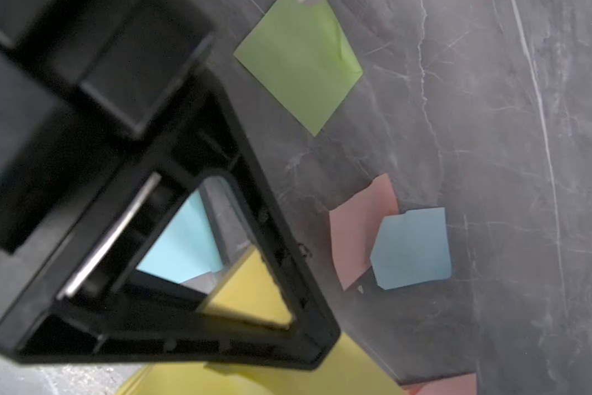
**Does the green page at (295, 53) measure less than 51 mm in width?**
no

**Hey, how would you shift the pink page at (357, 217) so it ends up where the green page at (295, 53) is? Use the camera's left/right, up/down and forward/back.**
45 mm left / 104 mm up / 12 mm back

